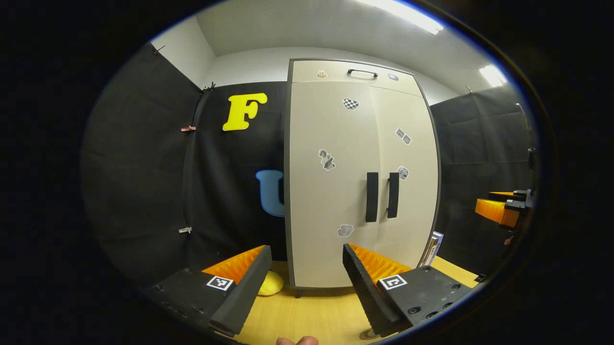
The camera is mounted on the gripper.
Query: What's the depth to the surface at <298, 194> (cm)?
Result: 38.8 centimeters
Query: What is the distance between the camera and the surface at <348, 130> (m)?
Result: 0.378 meters
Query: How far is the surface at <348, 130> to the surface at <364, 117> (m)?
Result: 0.073 meters
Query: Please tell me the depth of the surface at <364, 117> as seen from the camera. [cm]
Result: 38.1 centimeters
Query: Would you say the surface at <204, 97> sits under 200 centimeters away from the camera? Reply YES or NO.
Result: YES
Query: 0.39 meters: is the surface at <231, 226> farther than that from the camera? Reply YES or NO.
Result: YES
